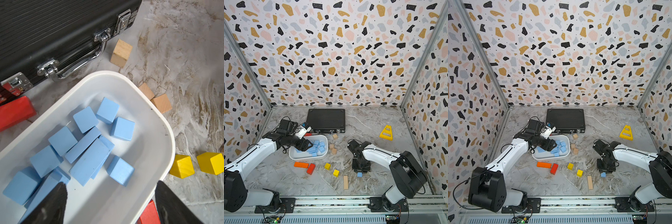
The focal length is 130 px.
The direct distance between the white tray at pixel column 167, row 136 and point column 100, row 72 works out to 0.13 m.
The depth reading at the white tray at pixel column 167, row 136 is 0.18 m.
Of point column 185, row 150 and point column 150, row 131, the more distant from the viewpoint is point column 185, row 150.
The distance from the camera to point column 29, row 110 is 0.19 m.
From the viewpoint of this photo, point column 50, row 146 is 0.17 m away.
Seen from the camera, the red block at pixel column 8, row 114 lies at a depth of 0.18 m.
